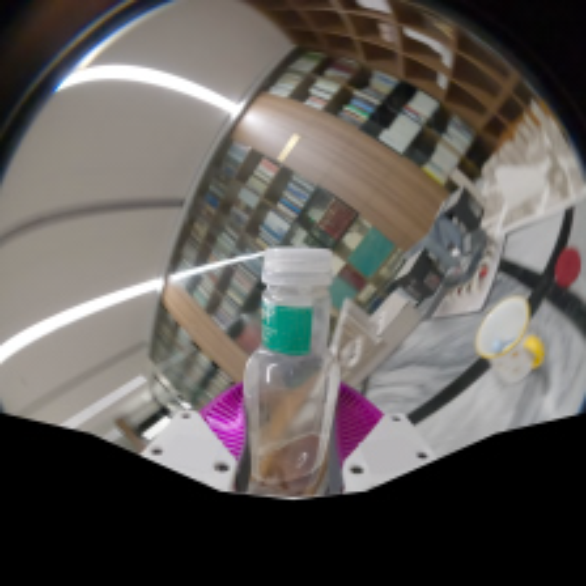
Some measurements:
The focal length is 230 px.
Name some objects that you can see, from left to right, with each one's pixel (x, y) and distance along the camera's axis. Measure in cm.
book: [247, 197]; 245.5 cm
book: [255, 184]; 237.1 cm
book: [317, 103]; 180.4 cm
book: [320, 200]; 215.2 cm
book: [338, 215]; 212.5 cm
book: [351, 239]; 214.6 cm
book: [357, 281]; 223.3 cm
book: [359, 103]; 165.5 cm
book: [372, 249]; 209.0 cm
book: [404, 129]; 159.2 cm

